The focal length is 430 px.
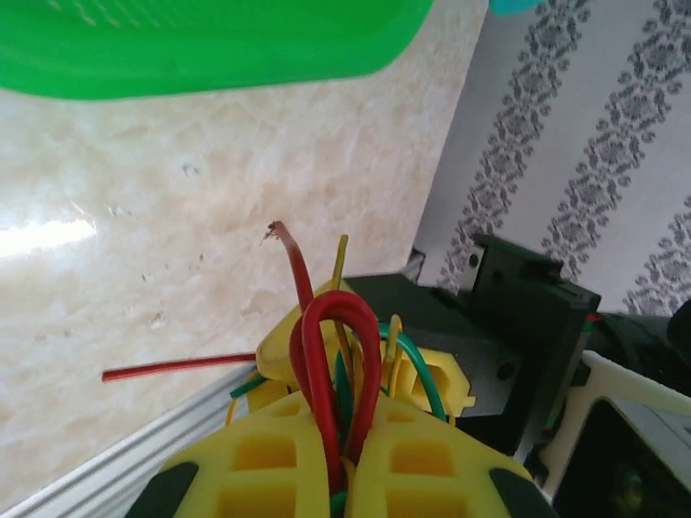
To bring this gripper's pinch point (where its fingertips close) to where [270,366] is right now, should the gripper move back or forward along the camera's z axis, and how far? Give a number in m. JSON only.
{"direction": "forward", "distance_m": 0.033}

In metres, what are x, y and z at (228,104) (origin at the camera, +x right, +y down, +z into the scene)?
(-0.072, -0.104, 0.278)

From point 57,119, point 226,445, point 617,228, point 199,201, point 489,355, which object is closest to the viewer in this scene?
point 226,445

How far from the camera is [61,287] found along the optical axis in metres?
0.238

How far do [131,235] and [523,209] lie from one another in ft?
1.888

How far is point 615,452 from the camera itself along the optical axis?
106mm

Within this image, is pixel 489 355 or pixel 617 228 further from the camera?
pixel 617 228

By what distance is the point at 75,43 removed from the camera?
11.2 cm

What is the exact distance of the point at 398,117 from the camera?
0.471 m

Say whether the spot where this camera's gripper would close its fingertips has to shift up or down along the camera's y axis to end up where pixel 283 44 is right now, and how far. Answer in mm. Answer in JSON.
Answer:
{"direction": "up", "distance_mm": 122}

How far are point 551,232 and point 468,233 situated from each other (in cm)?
12.9

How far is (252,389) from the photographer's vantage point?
133mm

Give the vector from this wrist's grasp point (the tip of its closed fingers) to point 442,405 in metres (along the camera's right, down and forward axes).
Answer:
(0.029, 0.007, 0.029)

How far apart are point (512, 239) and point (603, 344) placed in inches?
21.52

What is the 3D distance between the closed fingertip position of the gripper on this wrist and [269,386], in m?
0.047

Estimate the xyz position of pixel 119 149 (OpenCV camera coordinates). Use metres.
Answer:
(-0.120, -0.062, 0.232)

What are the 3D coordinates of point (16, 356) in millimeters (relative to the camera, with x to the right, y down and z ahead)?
(-180, 53, 235)

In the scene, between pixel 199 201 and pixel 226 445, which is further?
pixel 199 201

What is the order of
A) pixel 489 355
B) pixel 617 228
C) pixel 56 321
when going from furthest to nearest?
1. pixel 617 228
2. pixel 56 321
3. pixel 489 355

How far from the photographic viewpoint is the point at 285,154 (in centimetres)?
34.6

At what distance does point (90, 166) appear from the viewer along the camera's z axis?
0.223m

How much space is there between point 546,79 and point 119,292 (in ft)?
1.979

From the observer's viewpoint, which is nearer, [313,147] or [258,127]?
[258,127]

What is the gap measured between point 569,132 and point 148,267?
0.577 m

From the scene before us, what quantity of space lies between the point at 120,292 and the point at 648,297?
66.0cm

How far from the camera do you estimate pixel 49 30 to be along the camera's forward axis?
108 millimetres

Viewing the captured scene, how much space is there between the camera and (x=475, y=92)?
646 millimetres
